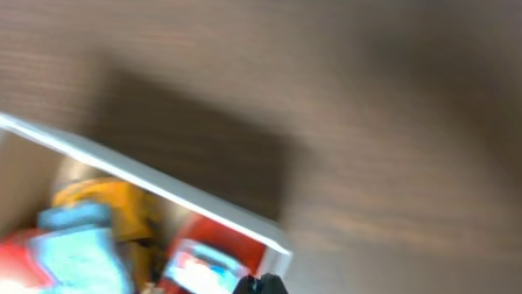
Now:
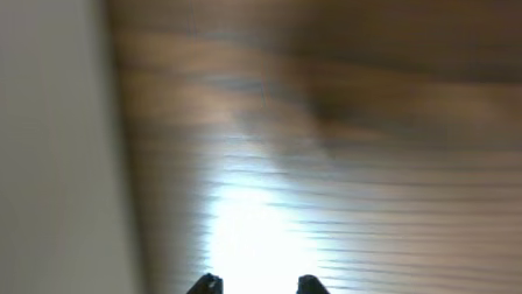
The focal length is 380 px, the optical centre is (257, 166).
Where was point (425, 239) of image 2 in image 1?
[368, 291]
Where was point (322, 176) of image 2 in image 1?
[320, 259]
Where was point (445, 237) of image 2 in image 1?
[377, 290]
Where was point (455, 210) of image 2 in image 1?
[380, 276]
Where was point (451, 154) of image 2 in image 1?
[376, 250]
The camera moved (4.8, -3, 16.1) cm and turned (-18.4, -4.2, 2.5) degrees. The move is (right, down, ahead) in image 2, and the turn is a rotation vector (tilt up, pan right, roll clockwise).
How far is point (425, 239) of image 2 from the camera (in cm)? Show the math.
Same point in image 1: (368, 291)
Lens distortion: small
Without the rotation = (368, 291) rotated by (18.4, 4.2, -2.5) degrees = (395, 161)
Shift in y = 161 - 239 = -78 px
Pixels from centre = 161 - 166 = -5 px
Depth = (focal length * move down - pixels from centre * move ahead) / shift = (380 * (-3) - (-5) * 16.1) / (-78) = (-1140 - (-80.5)) / (-78) = -1059.5 / (-78) = 13.6 cm
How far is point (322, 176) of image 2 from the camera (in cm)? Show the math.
Same point in image 1: (320, 259)
Lens distortion: small
Without the rotation = (320, 259) rotated by (18.4, 4.2, -2.5) degrees = (349, 132)
Shift in y = 132 - 176 = -44 px
Pixels from centre = 132 - 166 = -34 px
Depth = (focal length * move down - pixels from centre * move ahead) / shift = (380 * (-3) - (-34) * 16.1) / (-44) = (-1140 - (-547.4)) / (-44) = -592.6 / (-44) = 13.5 cm
